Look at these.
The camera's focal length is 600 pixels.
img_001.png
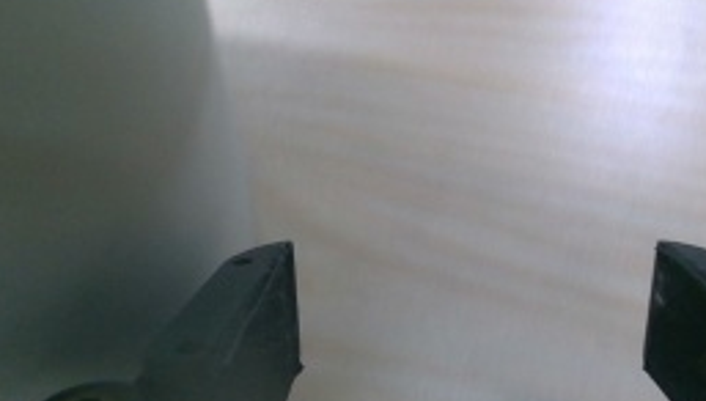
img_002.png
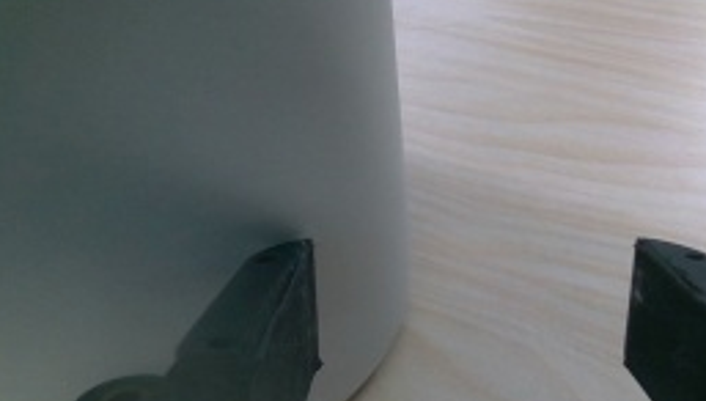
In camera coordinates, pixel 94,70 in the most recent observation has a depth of 79mm.
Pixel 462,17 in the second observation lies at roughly 285mm from the camera.
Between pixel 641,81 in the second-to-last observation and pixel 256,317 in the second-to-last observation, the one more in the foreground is pixel 256,317 in the second-to-last observation.
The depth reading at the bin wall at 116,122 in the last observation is 82mm.
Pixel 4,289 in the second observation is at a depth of 88mm.
